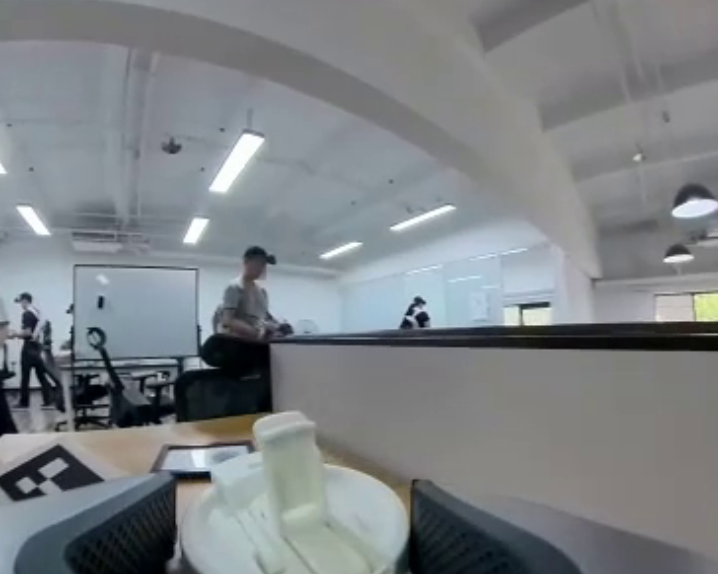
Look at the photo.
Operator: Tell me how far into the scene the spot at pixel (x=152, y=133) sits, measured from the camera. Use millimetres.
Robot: 3144
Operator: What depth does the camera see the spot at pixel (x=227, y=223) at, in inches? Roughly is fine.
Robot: 248
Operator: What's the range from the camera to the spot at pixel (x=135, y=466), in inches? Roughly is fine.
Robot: 16
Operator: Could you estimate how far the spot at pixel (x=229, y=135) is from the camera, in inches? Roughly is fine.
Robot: 143
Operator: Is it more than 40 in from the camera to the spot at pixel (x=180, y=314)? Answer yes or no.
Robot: yes
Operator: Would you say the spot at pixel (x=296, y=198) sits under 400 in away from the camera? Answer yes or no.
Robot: yes
